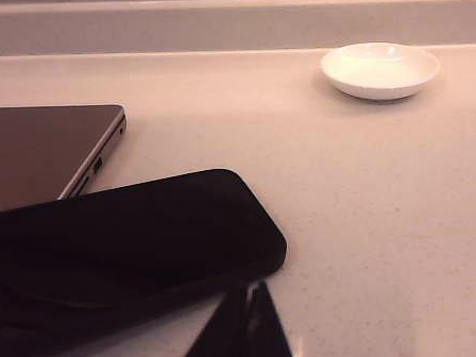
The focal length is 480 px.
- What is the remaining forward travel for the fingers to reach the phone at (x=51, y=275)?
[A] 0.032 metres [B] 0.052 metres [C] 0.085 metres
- [C] 0.085 metres
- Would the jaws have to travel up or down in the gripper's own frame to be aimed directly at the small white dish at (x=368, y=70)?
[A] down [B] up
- [A] down
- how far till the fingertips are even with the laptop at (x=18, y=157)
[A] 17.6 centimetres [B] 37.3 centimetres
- [A] 17.6 centimetres
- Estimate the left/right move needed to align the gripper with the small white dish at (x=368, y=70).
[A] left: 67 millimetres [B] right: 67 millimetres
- [B] right: 67 millimetres
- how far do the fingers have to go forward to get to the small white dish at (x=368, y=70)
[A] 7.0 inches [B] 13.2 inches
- [B] 13.2 inches
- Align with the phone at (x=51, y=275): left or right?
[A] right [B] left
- [B] left
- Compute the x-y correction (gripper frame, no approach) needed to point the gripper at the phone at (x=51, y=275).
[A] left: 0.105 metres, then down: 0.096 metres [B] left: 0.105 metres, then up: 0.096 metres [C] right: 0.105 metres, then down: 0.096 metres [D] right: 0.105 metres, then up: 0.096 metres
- [A] left: 0.105 metres, then down: 0.096 metres
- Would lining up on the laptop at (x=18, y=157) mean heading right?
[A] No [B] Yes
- [A] No
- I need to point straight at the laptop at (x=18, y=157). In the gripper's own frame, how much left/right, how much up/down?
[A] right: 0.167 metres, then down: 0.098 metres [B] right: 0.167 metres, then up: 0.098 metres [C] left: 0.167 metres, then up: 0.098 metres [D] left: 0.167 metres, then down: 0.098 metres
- [D] left: 0.167 metres, then down: 0.098 metres
